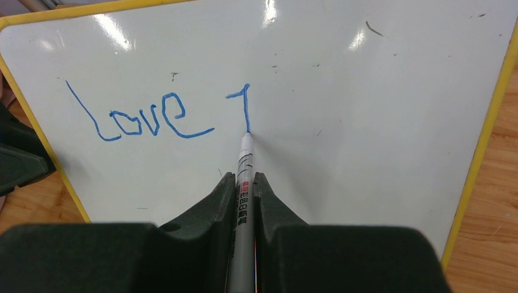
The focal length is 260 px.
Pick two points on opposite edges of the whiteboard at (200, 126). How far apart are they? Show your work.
True span ≈ 33.3 cm
Edge pixels: (40, 126), (481, 126)
Span in the image = 481 - 40 = 441 px
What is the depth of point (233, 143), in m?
0.203
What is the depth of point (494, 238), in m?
0.278
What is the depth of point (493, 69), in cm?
15.5
